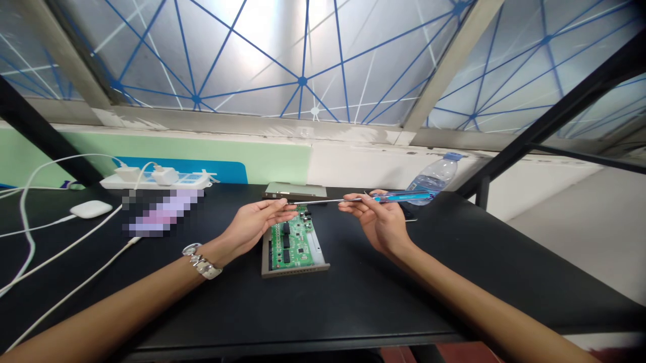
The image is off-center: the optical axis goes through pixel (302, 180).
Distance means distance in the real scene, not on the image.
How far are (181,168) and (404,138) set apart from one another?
2.265ft

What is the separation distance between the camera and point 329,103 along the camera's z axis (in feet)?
1.391

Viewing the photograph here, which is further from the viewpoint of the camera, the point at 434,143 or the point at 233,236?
the point at 434,143

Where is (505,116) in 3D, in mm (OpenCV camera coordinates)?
(673, -280, 526)

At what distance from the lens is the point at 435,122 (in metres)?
0.526

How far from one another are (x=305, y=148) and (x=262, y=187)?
0.223 m

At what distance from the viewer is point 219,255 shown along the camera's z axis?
21.0 cm

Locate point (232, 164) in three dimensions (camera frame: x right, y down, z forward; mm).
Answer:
(-201, -59, 460)

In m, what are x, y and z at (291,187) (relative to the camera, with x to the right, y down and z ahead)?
(-0.033, 0.032, 0.490)

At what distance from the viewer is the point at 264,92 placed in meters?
0.400

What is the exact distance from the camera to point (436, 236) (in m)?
0.365

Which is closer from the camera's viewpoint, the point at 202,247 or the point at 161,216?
the point at 202,247

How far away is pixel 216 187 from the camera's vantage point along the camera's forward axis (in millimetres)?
458

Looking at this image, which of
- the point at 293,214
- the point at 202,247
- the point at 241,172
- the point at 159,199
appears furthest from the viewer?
the point at 241,172

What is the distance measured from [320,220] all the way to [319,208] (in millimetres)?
49

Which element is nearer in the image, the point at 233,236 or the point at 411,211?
the point at 233,236

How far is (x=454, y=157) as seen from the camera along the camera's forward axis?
37.3 cm

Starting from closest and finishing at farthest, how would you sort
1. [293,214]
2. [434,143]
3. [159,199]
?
[293,214] < [159,199] < [434,143]

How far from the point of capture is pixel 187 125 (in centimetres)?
43.5

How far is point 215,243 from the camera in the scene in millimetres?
214

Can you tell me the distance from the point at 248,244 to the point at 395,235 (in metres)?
0.216

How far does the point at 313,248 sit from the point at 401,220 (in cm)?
16.4

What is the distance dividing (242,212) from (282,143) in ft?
0.846
